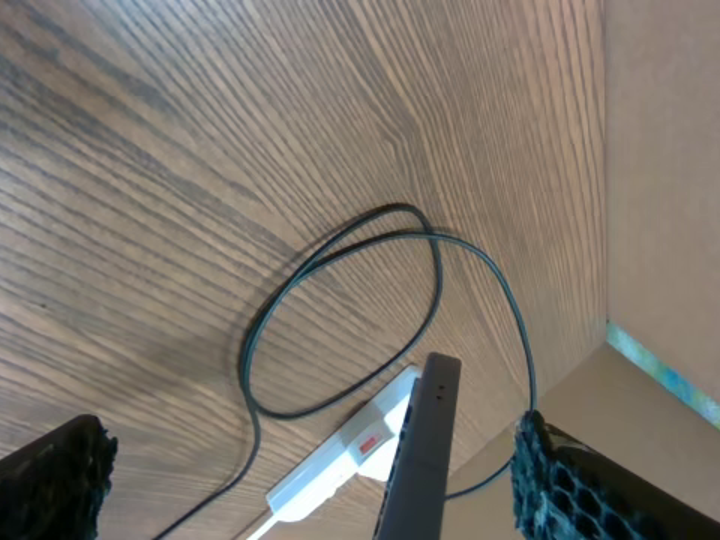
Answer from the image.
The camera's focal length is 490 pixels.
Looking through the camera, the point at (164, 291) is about 270 mm away.
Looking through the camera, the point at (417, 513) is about 70 mm away.
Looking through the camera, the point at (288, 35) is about 225 mm away.
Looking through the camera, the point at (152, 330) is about 282 mm away.
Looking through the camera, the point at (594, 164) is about 457 mm away.
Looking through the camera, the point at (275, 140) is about 254 mm away.
